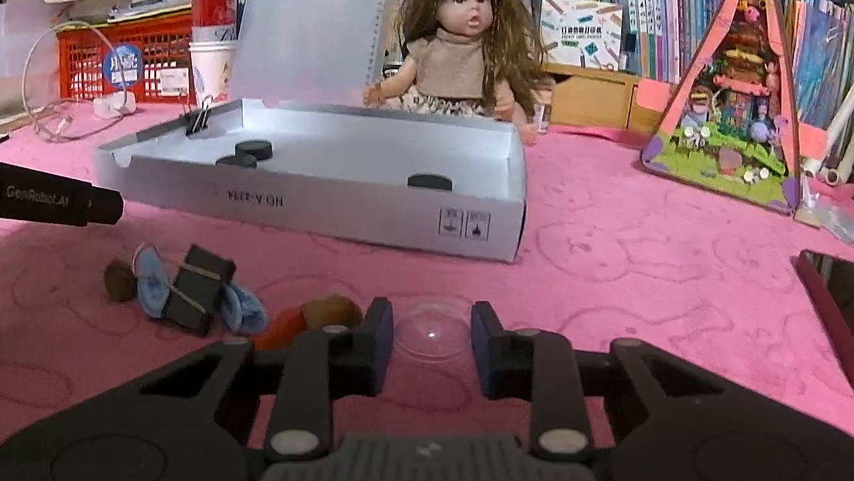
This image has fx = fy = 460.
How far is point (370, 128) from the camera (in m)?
0.463
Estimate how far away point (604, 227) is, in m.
0.307
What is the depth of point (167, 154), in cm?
35.5
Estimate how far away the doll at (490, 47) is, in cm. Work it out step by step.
Real span ≈ 18.0 cm
Endpoints: (403, 26), (541, 60)
Span in pixels = √((541 - 403)² + (60 - 26)²) = 142 px
Distance from the camera = focal length · real span / span in pixels = 460 · 18.0 / 142 = 58.3 cm
